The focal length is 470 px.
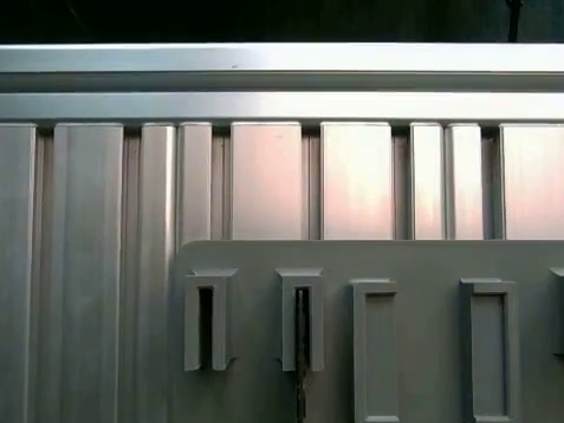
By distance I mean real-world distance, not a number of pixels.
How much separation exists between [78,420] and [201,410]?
5.4 centimetres

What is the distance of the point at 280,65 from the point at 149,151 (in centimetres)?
6.9

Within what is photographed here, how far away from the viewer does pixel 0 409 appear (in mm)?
189

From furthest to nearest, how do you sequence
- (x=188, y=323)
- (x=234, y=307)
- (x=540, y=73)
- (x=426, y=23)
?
(x=426, y=23)
(x=540, y=73)
(x=234, y=307)
(x=188, y=323)

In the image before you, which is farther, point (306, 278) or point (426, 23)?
point (426, 23)

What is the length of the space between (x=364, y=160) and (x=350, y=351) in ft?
0.27

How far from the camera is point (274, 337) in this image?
7.57 inches

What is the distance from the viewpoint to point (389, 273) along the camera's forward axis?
0.20 metres

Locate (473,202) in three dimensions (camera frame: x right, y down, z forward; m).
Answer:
(0.083, -0.004, 0.209)

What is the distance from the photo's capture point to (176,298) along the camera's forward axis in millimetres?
195

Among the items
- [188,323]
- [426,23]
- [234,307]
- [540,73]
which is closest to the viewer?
[188,323]

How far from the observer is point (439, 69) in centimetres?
21.4

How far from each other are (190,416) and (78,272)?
0.257 ft

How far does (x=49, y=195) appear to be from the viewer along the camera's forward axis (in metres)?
0.20

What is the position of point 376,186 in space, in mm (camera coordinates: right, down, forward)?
(41, -11, 207)

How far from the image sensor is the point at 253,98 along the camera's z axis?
209 mm

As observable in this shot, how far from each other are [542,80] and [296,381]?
17.1cm

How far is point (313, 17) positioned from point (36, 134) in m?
0.96

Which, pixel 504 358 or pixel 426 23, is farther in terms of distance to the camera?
pixel 426 23

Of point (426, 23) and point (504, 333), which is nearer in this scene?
point (504, 333)

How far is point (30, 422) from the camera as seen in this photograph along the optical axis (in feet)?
0.62

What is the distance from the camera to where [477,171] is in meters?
0.21

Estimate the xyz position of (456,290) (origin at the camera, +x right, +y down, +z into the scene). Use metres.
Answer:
(0.073, 0.033, 0.197)
